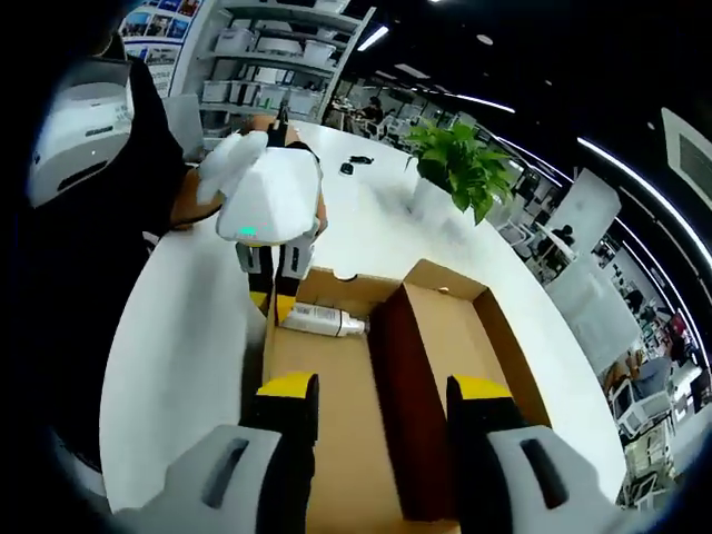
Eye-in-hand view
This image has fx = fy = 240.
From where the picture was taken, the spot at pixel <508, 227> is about 255.6 cm away.
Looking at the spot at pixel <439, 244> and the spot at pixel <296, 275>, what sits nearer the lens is the spot at pixel <296, 275>.
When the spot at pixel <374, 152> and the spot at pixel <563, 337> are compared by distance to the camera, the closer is the spot at pixel <563, 337>.
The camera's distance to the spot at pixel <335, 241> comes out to 46.9 cm.
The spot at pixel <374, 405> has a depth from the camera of 25.3 cm.
